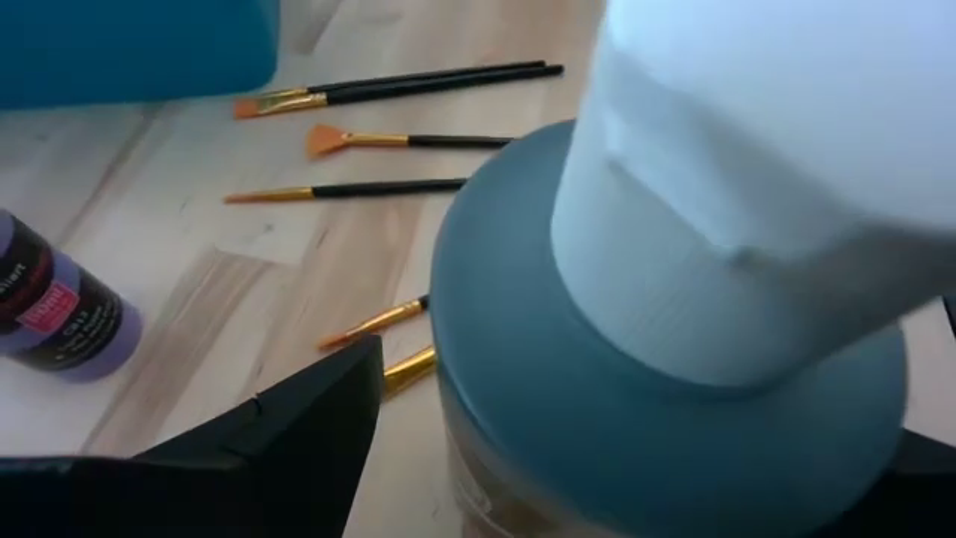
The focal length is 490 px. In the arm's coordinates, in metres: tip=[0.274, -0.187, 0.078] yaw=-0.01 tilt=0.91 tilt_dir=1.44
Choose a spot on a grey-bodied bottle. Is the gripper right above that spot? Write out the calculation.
Grey-bodied bottle: pixel (672, 390)
Where the gripper would land: (481, 433)
Gap right in the picture ≈ 0.005 m
Gap up in the picture ≈ -0.024 m (measured parallel to the ground, though from here the point appears above the landing spot)
Picture right, in the arm's axes = (cos(yaw), sin(yaw)) = (cos(-0.01), sin(-0.01)) = (1.000, -0.010)
Picture up, in the arm's axes = (-sin(yaw), cos(yaw)) = (0.010, 1.000)
Move = gap right · picture right + gap up · picture up = 0.005 · (1.000, -0.010) + (-0.024) · (0.010, 1.000) = (0.005, -0.024) m
Target = tip + move = (0.274, -0.187) + (0.005, -0.024) = (0.279, -0.211) m
Distance to move = √(0.005² + (-0.024)²) = 0.025 m
Lined up (within 0.02 m)? 0.025 ≥ 0.02, so no
